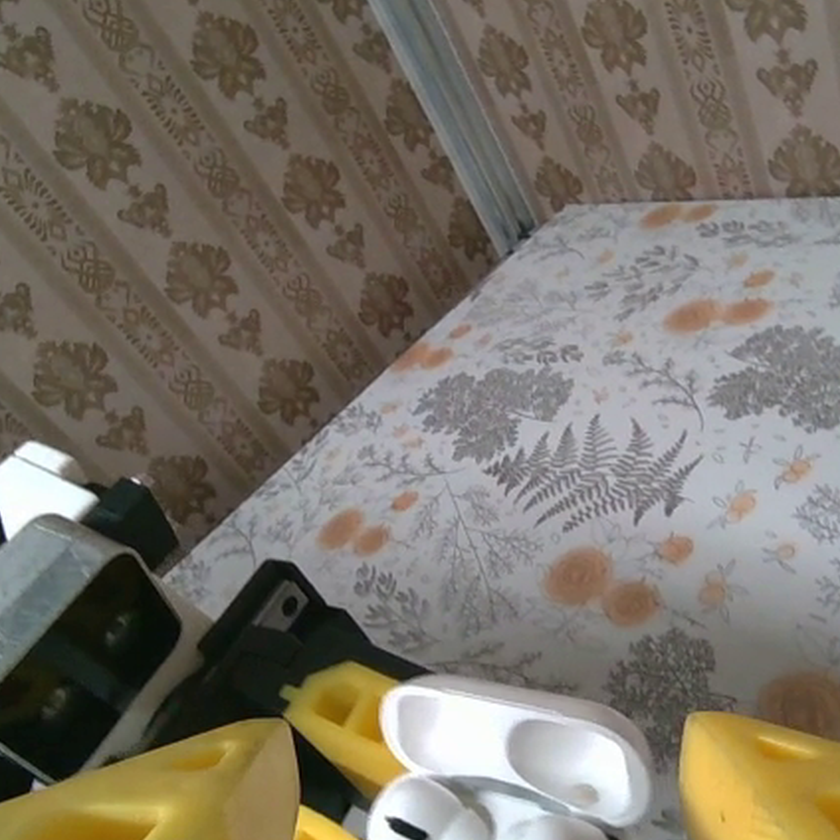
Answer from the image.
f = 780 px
**Question:** In gripper coordinates, how is the case at <524, 753> offset from the fingertips, in centimeters? Count right and up and forward as positive.
**Answer:** (0.8, -4.6, 4.4)

**Question:** What is the two-direction offset between the gripper axis and the earbud at <436, 829>, in centimeters? Positive means right and up.
**Answer:** (-0.9, -5.7)

**Question:** Is the lid at <567, 749> further left than the gripper is? Answer yes or no.
**Answer:** no

**Question:** Tool tip moves 2 cm along its heading. Still short of the earbud at <436, 829> afterwards? Answer yes or no.
**Answer:** yes

**Question:** How far must the jaws travel forward to reach the level of the lid at <567, 749>, in centimeters?
**Answer:** 4.0

